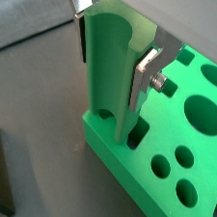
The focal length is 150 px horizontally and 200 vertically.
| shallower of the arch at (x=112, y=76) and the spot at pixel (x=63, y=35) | the arch at (x=112, y=76) |
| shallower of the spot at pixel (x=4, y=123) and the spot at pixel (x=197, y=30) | the spot at pixel (x=197, y=30) |
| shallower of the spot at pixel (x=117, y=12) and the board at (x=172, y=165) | the spot at pixel (x=117, y=12) |
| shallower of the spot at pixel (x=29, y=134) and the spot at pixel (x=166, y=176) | the spot at pixel (x=166, y=176) |
